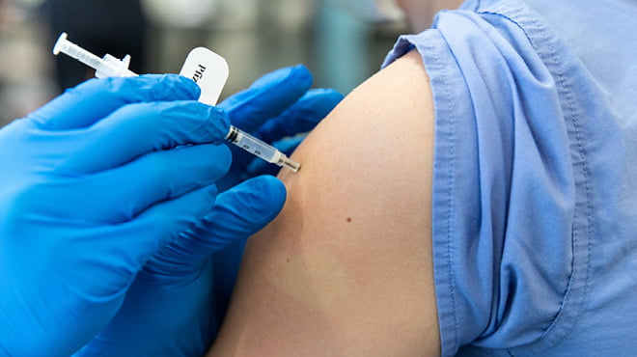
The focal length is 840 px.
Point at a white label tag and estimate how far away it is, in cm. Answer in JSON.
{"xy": [207, 73], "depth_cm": 38.0}
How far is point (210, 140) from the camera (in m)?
0.375
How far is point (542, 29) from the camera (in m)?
0.344
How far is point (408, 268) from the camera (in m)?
0.338
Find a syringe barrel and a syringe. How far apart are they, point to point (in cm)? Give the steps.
Syringe barrel: at (254, 146), depth ~ 38.7 cm
Syringe: at (123, 71), depth ~ 38.5 cm
Offset across the image ~ 6.8 cm
Depth offset = 38.7 - 38.5 = 0.2 cm
Distance = sqrt(offset across the image**2 + depth offset**2) = sqrt(6.8**2 + 0.2**2) = 6.8 cm
